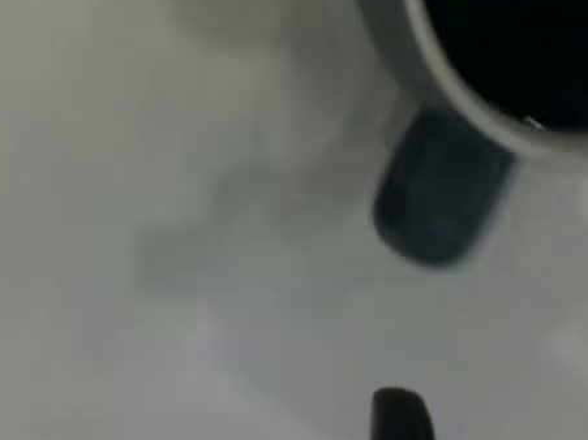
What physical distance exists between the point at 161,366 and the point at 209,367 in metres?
0.019

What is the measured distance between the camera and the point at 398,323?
0.292 meters

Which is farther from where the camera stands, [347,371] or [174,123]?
[347,371]

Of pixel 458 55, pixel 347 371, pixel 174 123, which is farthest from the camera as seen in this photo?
pixel 347 371

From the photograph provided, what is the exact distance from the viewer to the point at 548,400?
0.297 metres

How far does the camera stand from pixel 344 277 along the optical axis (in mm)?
289

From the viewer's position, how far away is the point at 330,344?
0.296 meters

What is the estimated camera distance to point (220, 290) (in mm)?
293

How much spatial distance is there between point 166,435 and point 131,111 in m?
0.127

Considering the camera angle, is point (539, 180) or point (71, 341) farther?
point (71, 341)

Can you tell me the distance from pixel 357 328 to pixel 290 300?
0.090ft

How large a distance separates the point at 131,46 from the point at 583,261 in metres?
0.172

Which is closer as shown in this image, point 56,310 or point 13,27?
point 13,27

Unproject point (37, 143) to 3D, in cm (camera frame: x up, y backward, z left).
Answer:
(2.7, -28.3, 9.0)

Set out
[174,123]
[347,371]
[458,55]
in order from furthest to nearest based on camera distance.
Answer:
[347,371] > [174,123] > [458,55]

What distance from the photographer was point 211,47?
0.888 feet

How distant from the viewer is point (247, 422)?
1.009ft

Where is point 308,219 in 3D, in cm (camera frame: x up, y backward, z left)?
(0.0, -28.4, -0.5)

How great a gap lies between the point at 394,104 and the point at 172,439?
155mm

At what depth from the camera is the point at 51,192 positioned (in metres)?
0.288

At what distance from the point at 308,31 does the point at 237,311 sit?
4.07 inches

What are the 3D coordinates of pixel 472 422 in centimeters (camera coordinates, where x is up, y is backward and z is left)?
(-7.7, -30.1, -6.8)

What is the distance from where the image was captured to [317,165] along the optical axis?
10.98 inches
